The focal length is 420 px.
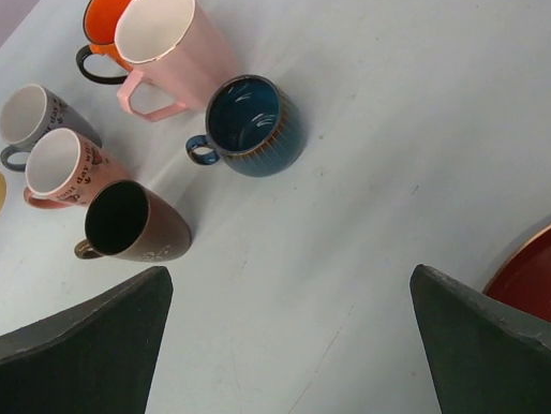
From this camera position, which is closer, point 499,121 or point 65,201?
point 499,121

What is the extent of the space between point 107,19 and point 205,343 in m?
0.36

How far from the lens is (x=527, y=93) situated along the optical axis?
347mm

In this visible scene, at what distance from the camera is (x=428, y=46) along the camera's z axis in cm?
39.5

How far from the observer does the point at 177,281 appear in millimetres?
417

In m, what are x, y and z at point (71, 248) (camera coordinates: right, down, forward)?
(-0.232, 0.047, 0.482)

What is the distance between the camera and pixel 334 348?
1.119ft

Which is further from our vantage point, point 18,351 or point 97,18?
point 97,18

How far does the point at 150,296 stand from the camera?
0.13 meters

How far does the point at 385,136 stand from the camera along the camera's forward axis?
38.2cm

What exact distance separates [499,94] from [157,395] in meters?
0.41

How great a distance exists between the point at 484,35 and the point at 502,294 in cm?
23.4

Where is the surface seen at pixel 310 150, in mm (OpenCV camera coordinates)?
(34, -54, 407)

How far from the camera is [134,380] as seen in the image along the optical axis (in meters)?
0.12

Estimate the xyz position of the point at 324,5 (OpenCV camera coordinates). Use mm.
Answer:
(53, -214, 454)

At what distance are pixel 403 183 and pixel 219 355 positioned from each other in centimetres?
22.5

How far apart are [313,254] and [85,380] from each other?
293 millimetres

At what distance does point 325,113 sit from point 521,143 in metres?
0.18

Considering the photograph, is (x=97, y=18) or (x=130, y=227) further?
(x=97, y=18)

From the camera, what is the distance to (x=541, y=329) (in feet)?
0.28

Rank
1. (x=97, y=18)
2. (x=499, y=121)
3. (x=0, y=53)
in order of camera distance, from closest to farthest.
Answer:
(x=499, y=121) → (x=97, y=18) → (x=0, y=53)

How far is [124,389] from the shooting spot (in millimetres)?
109

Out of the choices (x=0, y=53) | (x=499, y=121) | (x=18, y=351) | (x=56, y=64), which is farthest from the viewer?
(x=0, y=53)
